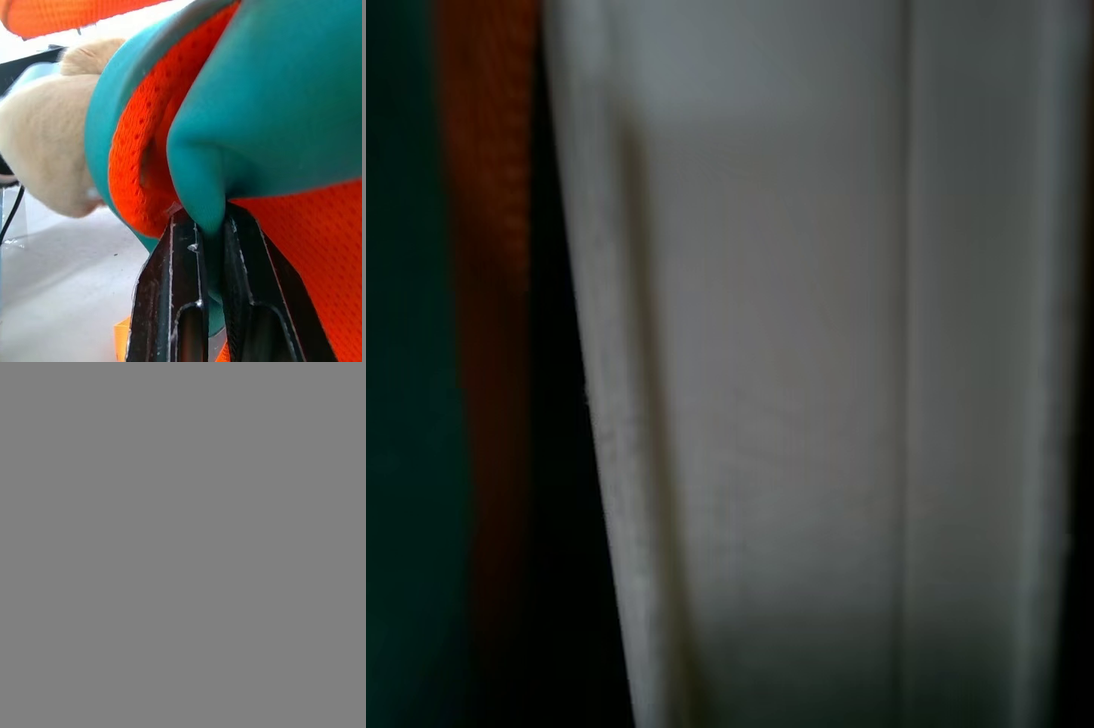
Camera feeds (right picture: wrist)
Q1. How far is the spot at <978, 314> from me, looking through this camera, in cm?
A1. 6.2 cm

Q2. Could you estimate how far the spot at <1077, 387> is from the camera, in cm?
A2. 6.5 cm

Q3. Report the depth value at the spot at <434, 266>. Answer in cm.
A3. 5.7 cm

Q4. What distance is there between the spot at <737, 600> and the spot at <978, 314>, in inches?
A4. 1.5 in

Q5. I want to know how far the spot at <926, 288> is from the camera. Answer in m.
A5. 0.061 m

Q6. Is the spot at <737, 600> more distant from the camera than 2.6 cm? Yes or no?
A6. Yes

